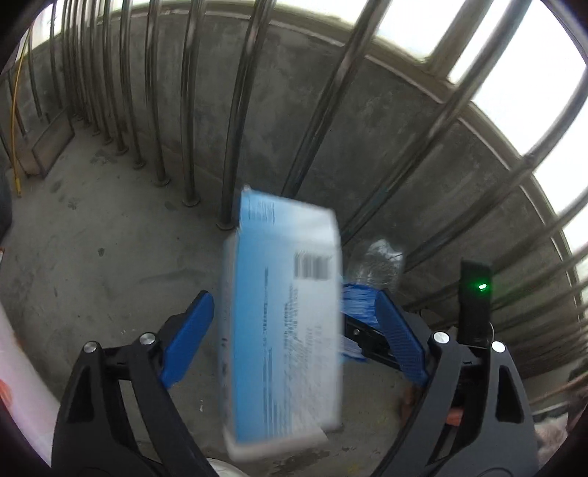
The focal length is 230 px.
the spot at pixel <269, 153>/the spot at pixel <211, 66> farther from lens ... the spot at pixel <269, 153>
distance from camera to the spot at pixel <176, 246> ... 0.62 m
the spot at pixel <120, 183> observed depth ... 0.65 m
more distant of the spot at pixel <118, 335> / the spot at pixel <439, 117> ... the spot at pixel <118, 335>
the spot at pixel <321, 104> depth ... 0.31 m
